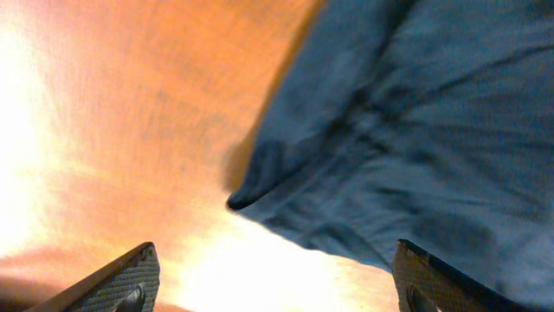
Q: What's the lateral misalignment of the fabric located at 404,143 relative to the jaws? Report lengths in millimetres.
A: 85mm to the right
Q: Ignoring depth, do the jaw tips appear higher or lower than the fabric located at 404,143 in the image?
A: lower
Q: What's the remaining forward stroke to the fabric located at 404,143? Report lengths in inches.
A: 4.0in
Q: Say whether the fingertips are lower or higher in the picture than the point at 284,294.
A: higher
